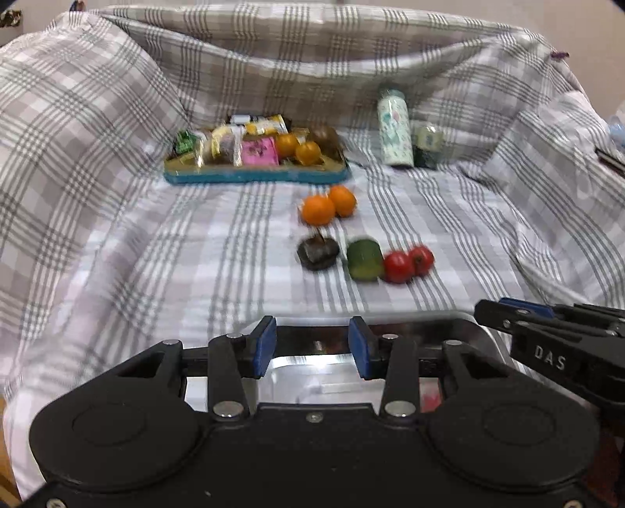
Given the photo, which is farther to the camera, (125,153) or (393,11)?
(393,11)

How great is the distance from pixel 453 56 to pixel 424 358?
0.641 m

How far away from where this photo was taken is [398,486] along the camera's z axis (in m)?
0.038

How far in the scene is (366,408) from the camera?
6.1 centimetres

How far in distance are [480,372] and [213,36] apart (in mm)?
654

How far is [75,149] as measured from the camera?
0.917 ft

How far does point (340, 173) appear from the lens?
1.460 ft

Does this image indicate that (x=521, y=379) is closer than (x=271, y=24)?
Yes

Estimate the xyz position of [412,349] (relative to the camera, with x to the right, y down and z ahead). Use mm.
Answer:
(33, 33, 92)

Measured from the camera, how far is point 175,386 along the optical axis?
72mm

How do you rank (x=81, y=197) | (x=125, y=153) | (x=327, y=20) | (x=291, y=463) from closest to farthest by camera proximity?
1. (x=291, y=463)
2. (x=81, y=197)
3. (x=125, y=153)
4. (x=327, y=20)

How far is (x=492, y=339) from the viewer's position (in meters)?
0.234

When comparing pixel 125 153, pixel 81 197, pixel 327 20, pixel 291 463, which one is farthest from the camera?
pixel 327 20

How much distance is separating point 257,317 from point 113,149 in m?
0.354

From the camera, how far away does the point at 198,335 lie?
0.225 meters

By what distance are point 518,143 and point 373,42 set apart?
0.372m

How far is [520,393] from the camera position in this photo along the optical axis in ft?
0.181

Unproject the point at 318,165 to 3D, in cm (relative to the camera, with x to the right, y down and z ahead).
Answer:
(0.6, -13.8, 43.7)

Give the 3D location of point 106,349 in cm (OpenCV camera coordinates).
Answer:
(-14.2, 6.5, 15.5)

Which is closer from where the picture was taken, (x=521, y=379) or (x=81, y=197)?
(x=521, y=379)

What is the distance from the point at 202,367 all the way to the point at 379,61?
617mm

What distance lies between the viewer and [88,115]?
0.969ft

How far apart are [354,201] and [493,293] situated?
217 mm
